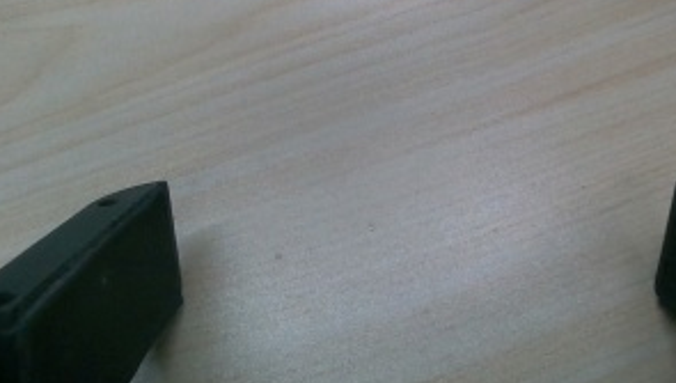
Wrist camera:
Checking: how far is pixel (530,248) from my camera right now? 4.2 inches
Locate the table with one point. (340,65)
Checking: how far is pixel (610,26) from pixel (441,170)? 2.6 inches
